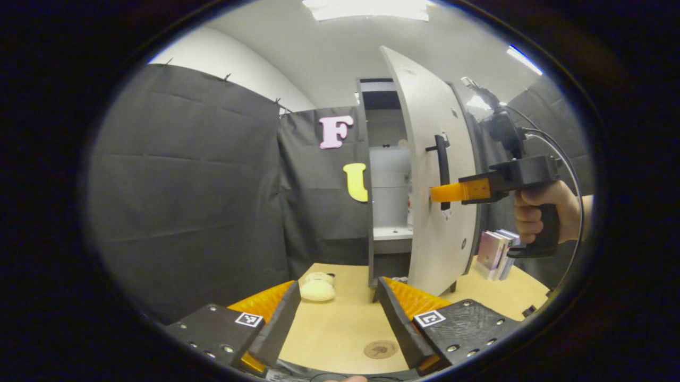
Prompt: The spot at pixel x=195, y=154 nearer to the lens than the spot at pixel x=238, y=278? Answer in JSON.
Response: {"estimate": true}

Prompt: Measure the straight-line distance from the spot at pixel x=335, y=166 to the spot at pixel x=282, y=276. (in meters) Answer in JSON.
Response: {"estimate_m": 1.07}

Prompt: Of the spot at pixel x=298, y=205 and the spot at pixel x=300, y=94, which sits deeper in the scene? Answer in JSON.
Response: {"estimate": "spot at pixel x=300, y=94"}

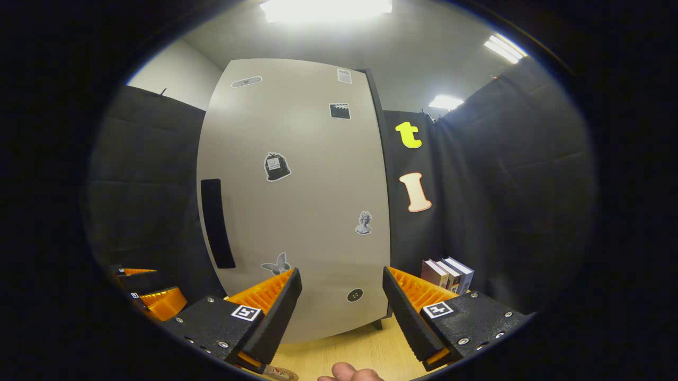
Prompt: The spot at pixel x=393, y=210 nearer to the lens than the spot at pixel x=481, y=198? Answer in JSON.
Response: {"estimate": true}

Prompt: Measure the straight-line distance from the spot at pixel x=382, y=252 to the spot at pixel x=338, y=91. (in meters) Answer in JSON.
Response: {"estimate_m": 0.41}

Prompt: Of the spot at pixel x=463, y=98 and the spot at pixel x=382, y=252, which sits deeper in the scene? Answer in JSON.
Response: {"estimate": "spot at pixel x=463, y=98"}

